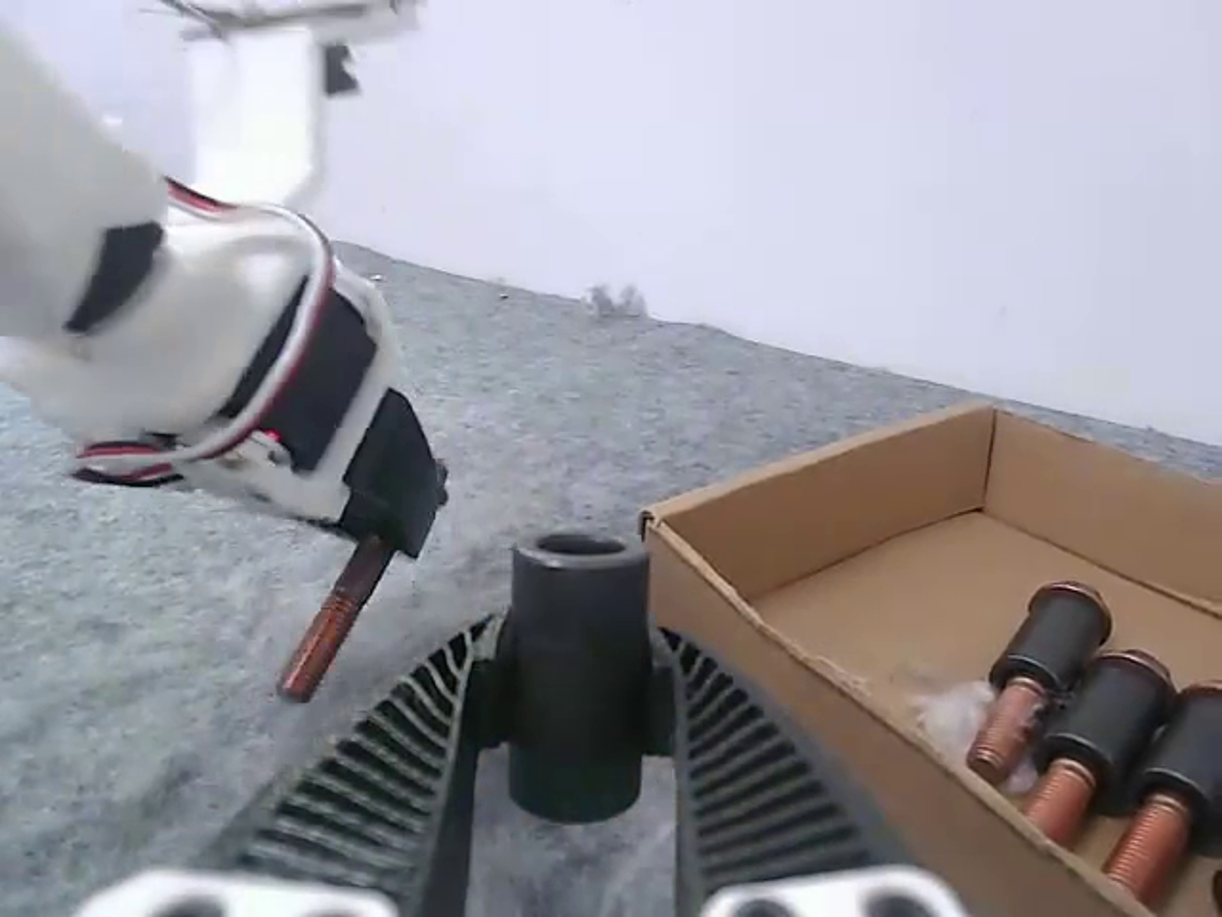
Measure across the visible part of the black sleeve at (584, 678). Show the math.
True size ~ 2.0 cm
Opposite edges: (503, 678), (650, 678)
Size in the image = 650 - 503 = 147 px
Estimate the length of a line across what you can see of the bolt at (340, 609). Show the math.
True size ~ 4.3 cm
Opposite edges: (288, 698), (381, 542)
Size in the image = sqrt((381 - 288)**2 + (698 - 542)**2) = 182 px
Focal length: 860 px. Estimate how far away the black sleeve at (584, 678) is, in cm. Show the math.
Depth = focal length * true size / size in the image = 860 * 2.0 / 147 = 11.7 cm
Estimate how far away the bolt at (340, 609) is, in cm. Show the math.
Depth = focal length * true size / size in the image = 860 * 4.3 / 182 = 20.3 cm
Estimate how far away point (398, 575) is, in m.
0.28
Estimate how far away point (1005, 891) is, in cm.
15.6
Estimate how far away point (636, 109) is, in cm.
54.0
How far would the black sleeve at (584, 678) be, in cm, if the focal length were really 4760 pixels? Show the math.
Depth = focal length * true size / size in the image = 4760 * 2.0 / 147 = 64.8 cm
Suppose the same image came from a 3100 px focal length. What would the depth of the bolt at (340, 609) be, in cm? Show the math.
Depth = focal length * true size / size in the image = 3100 * 4.3 / 182 = 73.2 cm
